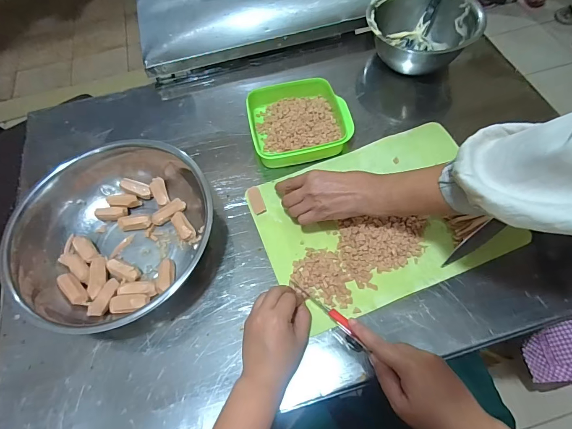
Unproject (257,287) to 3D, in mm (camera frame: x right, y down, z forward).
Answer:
(-39, 100, 463)

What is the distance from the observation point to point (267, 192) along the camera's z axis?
0.521 m

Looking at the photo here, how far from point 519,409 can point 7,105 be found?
7.817 feet

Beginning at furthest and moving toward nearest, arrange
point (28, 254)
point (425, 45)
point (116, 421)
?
1. point (425, 45)
2. point (28, 254)
3. point (116, 421)

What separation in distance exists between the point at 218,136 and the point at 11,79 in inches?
70.74

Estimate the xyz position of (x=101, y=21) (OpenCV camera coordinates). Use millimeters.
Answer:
(-1099, -1149, 1968)

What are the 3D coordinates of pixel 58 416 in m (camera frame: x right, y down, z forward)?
(-0.264, 0.233, 0.396)

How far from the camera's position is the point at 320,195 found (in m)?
0.426

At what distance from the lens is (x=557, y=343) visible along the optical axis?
548 millimetres

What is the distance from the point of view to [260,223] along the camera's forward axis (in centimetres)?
49.9

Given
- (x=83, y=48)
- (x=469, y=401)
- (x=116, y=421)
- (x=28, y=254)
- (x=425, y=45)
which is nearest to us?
(x=469, y=401)

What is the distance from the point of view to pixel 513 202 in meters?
0.276

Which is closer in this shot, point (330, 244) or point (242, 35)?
point (330, 244)

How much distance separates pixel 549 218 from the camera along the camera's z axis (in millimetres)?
263

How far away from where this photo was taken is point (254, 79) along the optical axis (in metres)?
0.660

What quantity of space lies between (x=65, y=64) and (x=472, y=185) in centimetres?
215.9

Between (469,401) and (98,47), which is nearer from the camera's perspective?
(469,401)

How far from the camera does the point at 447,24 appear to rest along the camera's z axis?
0.626m

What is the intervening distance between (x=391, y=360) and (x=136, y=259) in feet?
1.176

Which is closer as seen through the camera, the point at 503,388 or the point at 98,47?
the point at 503,388

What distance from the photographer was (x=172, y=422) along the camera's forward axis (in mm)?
389

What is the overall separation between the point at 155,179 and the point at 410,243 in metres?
0.389

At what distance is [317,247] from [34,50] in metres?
2.193
